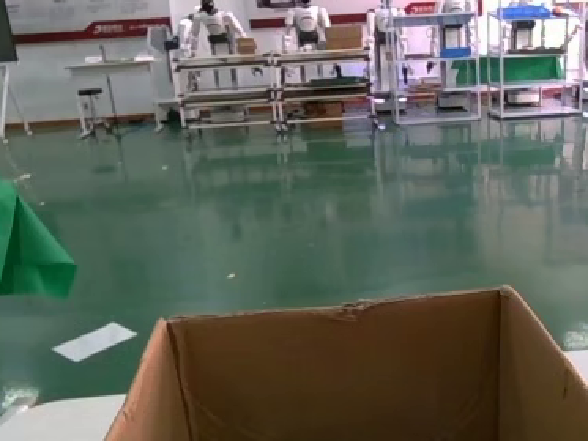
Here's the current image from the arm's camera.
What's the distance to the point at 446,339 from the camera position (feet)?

1.4 feet

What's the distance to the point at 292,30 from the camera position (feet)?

21.9 feet

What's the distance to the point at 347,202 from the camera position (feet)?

13.3 feet

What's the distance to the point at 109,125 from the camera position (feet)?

23.4 feet

